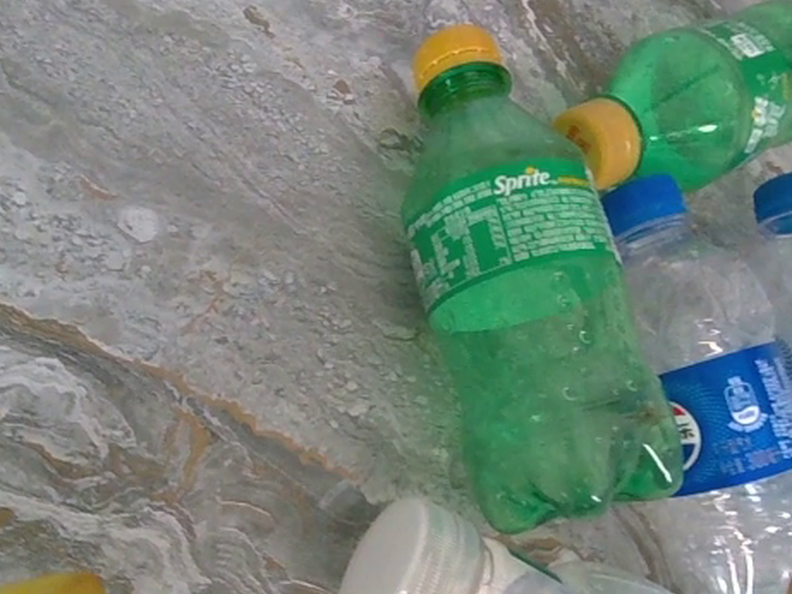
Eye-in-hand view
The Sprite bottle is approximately 5.7 centimeters in width.
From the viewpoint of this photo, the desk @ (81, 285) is 17.7 centimeters away.
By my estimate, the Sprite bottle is 18.1 centimeters from the camera.
